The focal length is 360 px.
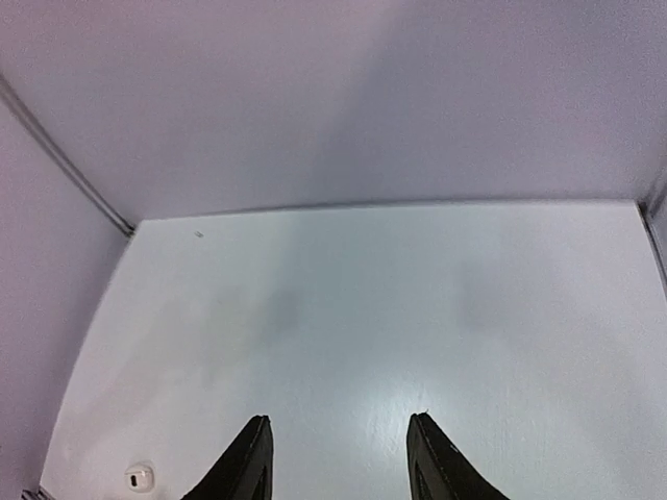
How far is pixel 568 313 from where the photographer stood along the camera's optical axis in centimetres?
42.0

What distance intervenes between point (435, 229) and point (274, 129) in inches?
11.94

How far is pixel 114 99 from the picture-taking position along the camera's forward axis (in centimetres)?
51.0

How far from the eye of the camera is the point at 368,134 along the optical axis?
1.663 feet

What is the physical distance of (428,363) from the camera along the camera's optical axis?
44.5 centimetres

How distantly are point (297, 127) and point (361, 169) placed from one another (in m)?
0.124

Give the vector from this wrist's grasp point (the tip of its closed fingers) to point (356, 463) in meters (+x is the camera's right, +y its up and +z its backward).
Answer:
(0.026, -0.216, -0.298)

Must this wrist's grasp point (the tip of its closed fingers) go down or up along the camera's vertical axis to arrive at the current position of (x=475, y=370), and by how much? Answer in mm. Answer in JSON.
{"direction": "down", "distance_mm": 105}

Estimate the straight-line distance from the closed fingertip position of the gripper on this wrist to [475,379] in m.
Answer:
0.384

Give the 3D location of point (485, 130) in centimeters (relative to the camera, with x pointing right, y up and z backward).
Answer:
(21.3, 16.8, -45.6)

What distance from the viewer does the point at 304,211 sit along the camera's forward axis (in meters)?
0.671

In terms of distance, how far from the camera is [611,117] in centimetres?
37.3

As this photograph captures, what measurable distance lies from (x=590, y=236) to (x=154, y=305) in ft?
2.624

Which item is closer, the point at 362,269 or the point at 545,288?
the point at 545,288

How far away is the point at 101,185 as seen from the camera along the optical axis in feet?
2.406

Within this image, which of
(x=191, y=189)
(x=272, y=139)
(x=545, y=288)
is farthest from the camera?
(x=191, y=189)

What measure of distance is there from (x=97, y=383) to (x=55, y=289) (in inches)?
9.93

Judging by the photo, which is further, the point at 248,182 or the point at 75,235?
the point at 75,235

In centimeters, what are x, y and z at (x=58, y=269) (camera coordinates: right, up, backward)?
(-63.7, -4.7, -64.8)

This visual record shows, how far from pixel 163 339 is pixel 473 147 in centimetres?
61.7

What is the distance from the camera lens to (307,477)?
0.393 m

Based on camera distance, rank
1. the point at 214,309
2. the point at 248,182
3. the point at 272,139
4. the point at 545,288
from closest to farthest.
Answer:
the point at 545,288
the point at 272,139
the point at 214,309
the point at 248,182

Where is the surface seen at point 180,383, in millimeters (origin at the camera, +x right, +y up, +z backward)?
(-255, -223, -523)

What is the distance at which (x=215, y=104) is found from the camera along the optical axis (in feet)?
1.646

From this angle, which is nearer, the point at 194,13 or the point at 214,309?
the point at 194,13

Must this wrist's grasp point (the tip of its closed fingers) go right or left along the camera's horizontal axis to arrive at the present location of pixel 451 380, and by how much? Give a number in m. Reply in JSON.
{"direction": "right", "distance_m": 0.150}

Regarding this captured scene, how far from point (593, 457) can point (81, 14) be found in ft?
3.089
